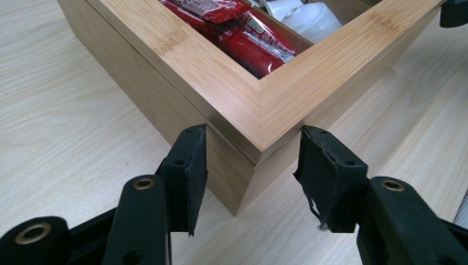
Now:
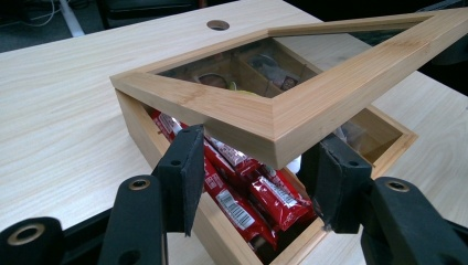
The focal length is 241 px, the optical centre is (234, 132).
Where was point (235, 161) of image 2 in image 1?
[205, 10]
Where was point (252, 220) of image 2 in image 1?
hidden
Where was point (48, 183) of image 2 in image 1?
out of view
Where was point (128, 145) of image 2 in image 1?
[74, 46]
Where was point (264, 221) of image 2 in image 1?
hidden
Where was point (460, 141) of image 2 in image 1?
out of view
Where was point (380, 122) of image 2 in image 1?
out of view
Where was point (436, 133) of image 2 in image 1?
hidden
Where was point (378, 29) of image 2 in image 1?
out of view
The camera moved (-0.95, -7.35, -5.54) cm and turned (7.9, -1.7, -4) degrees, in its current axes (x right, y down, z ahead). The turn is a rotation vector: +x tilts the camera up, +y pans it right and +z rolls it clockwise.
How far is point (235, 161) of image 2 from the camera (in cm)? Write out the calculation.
In image 1: (205, 10)
Lens distortion: small
Corrected for the turn = (205, 10) rotated by (-7.9, 1.7, 4) degrees = (221, 48)
Disparity in y = 48 − 161 = -113 px
Pixels from centre = 48 − 132 = -84 px
Depth = (focal length × move down − pixels from centre × move ahead) / disparity = (241 × (-7.35) − (-84) × (-5.54)) / (-113) = (-1771.35 − 465.36) / (-113) = -2236.71 / (-113) = 19.8 cm
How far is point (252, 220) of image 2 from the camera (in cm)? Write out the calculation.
In image 1: hidden, so can't triangulate
Depth ≈ 18.2 cm
